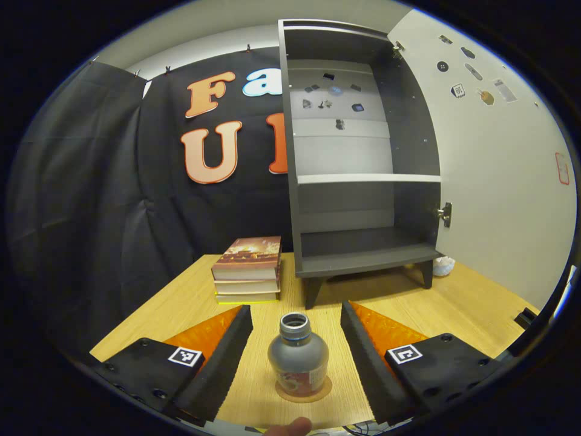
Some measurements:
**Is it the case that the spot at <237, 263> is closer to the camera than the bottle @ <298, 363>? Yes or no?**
No

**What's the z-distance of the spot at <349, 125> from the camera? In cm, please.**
About 60.7 cm

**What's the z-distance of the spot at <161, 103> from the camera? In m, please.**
About 0.742 m

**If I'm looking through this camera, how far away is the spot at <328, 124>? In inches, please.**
About 24.0 in

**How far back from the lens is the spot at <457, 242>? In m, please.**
About 0.297 m

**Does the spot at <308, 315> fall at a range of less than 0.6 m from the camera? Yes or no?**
Yes

